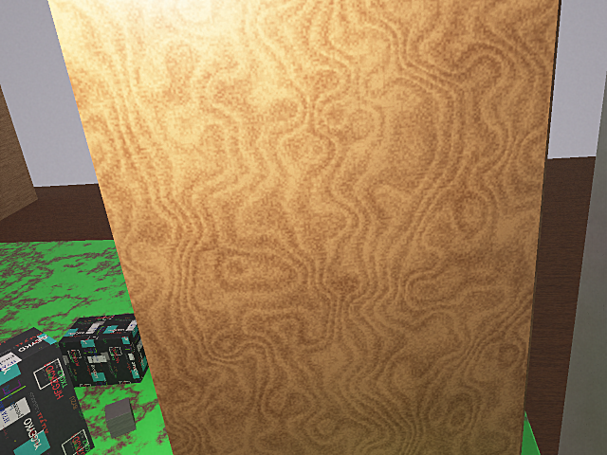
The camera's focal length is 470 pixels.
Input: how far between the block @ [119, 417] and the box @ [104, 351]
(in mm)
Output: Straight line: 122 mm.
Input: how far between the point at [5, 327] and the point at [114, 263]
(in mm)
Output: Straight line: 294 mm.
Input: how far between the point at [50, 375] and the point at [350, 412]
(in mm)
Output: Straight line: 375 mm.
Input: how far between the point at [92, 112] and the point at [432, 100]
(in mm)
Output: Straight line: 221 mm.
